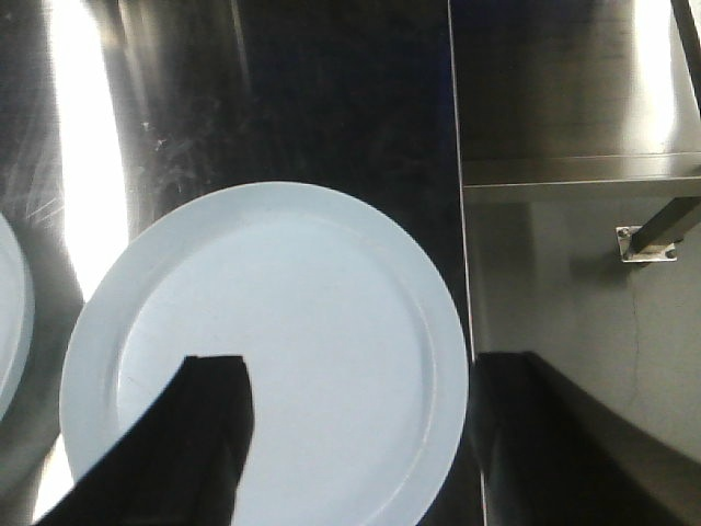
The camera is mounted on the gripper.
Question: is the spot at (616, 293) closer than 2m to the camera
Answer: yes

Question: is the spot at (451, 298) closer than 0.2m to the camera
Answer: no

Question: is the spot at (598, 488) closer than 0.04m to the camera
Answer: no

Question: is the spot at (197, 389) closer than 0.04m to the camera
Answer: no

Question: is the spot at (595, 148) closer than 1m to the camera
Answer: yes

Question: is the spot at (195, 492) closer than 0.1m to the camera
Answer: yes

